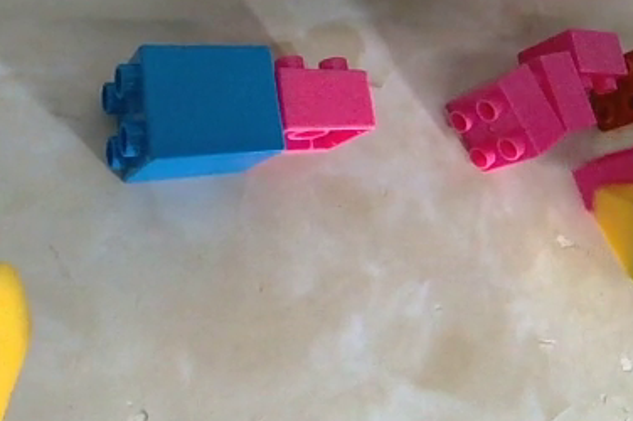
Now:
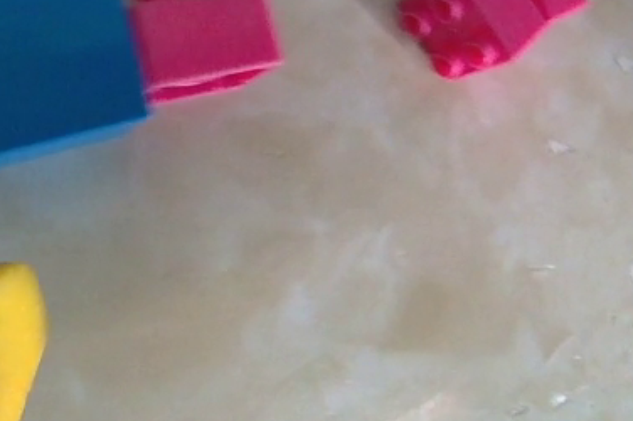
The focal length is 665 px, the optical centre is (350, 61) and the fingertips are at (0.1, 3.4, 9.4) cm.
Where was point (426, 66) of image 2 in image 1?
[465, 157]
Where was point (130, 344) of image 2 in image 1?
[227, 340]
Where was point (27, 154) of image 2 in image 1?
[188, 168]
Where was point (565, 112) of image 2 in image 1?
[571, 213]
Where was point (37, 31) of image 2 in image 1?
[217, 76]
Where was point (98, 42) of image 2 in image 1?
[255, 91]
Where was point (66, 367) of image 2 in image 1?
[179, 349]
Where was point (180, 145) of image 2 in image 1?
[279, 188]
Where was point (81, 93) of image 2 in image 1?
[241, 124]
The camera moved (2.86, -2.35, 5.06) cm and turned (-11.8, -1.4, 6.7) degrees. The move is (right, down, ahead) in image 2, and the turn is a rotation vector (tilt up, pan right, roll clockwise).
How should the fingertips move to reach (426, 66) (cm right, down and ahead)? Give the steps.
Same point in image 1: (465, 157)
Lens distortion: small
Without the rotation = (465, 157) rotated by (11.8, 1.4, -6.7) degrees = (483, 5)
Parallax in y = 5 − 66 = -61 px
Pixels from centre = 5 − 61 = -56 px
Depth = (focal length × move down − pixels from centre × move ahead) ÷ parallax = (665 × (-2.35) − (-56) × 5.06) ÷ (-61) = (-1562.75 − (-283.36)) ÷ (-61) = -1279.39 ÷ (-61) = 21.0 cm
Right of the camera = (x − centre x) × depth ÷ focal length = (426 − 350) × 21.0 ÷ 665 = 2.4 cm
Down from the camera = (y − centre y) × depth ÷ focal length = (66 − 61) × 21.0 ÷ 665 = 0.2 cm
From the fingertips = (right, down, depth) − fingertips = (2.4, 0.2, 21.0) − (0.1, 3.4, 9.4) = (2.3, -3.2, 11.6) cm
Would the fingertips close on that exact spot? no
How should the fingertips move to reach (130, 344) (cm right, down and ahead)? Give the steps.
Same point in image 1: (227, 340)
Lens distortion: small
Without the rotation = (227, 340) rotated by (11.8, 1.4, -6.7) degrees = (274, 200)
Parallax in x = 274 − 130 = 144 px
Pixels from centre = 274 − 350 = -76 px
Depth = (focal length × move right − pixels from centre × move ahead) ÷ parallax = (665 × 2.86 − (-76) × 5.06) ÷ 144 = (1901.9 − (-384.56)) ÷ 144 = 2286.46 ÷ 144 = 15.9 cm
Right of the camera = (x − centre x) × depth ÷ focal length = (130 − 350) × 15.9 ÷ 665 = -5.3 cm
Down from the camera = (y − centre y) × depth ÷ focal length = (344 − 61) × 15.9 ÷ 665 = 6.8 cm
From the fingertips = (right, down, depth) − fingertips = (-5.3, 6.8, 15.9) − (0.1, 3.4, 9.4) = (-5.4, 3.4, 6.5) cm
Would the fingertips close on that exact spot? no
